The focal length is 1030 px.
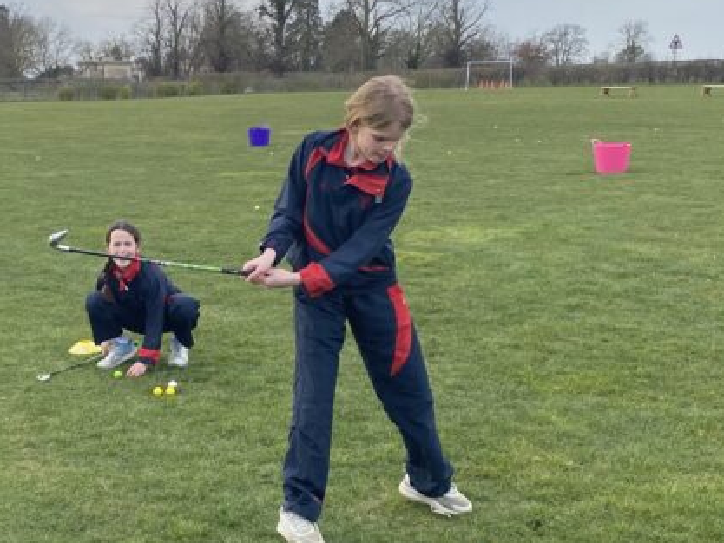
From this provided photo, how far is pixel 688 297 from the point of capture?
10068mm

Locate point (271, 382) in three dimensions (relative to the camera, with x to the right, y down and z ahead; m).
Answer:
(-0.65, 0.80, 7.38)

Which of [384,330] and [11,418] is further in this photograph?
[11,418]

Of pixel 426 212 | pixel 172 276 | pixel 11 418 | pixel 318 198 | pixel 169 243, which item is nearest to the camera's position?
pixel 318 198

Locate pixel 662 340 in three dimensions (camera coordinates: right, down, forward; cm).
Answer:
(227, 56, 858)

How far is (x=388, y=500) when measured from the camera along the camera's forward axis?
214 inches

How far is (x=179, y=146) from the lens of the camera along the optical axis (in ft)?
93.3

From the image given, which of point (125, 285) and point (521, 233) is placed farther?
point (521, 233)

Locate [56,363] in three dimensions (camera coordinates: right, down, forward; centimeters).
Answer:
(-236, 71, 770)

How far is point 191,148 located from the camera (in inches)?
1094

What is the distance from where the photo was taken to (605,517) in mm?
5339

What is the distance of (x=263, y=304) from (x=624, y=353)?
3.25m

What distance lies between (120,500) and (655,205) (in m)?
12.0

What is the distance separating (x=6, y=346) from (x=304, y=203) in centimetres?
431

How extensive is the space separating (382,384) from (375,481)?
2.82 feet

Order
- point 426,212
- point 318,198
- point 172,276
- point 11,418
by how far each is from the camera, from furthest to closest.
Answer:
point 426,212, point 172,276, point 11,418, point 318,198

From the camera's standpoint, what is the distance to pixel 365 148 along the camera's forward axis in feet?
15.1

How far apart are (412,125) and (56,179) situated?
56.7 ft

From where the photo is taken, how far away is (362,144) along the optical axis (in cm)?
459

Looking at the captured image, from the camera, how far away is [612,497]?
18.4ft

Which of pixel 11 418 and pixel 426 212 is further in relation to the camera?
pixel 426 212

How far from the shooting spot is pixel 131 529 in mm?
4884

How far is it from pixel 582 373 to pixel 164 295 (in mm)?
3037
